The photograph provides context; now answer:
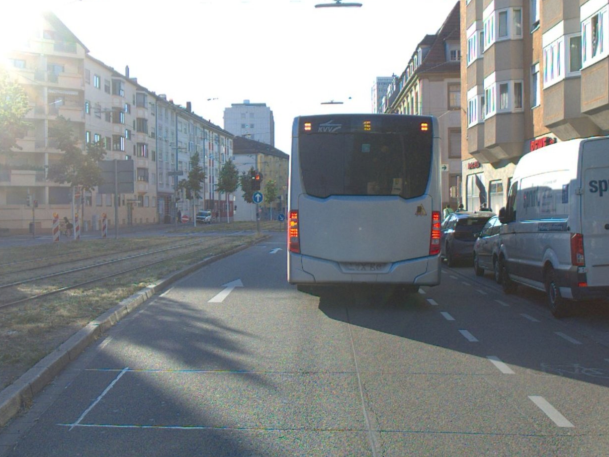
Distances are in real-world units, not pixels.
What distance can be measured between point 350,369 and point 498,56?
26808mm

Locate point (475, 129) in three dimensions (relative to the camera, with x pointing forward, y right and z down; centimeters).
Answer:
(3677, 779, -433)

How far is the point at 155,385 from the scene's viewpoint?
7.19 m

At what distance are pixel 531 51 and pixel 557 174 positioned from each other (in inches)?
798

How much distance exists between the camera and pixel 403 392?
698cm

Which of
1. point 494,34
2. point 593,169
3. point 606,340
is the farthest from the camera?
point 494,34

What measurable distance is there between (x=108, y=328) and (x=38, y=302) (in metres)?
3.48

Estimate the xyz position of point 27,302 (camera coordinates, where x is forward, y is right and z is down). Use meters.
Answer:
(13.59, -4.73, 1.21)

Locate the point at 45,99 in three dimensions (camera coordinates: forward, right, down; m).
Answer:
(68.87, -22.50, -10.64)

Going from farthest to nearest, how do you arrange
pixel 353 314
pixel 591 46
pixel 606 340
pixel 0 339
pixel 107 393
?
pixel 591 46, pixel 353 314, pixel 606 340, pixel 0 339, pixel 107 393

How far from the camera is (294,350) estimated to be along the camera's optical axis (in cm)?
934

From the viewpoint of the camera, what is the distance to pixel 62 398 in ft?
21.9

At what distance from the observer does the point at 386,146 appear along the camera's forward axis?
42.4 ft

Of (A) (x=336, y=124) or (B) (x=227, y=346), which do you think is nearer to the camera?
(B) (x=227, y=346)

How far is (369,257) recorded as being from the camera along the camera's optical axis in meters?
12.9

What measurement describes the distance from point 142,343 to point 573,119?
17731 mm

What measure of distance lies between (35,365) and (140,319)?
419 cm

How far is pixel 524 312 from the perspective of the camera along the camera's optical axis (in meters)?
13.0

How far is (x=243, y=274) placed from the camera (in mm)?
20226

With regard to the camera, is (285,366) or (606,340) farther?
(606,340)

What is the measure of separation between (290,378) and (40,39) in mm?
67922

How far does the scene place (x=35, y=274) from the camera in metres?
20.4

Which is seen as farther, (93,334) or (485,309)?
(485,309)
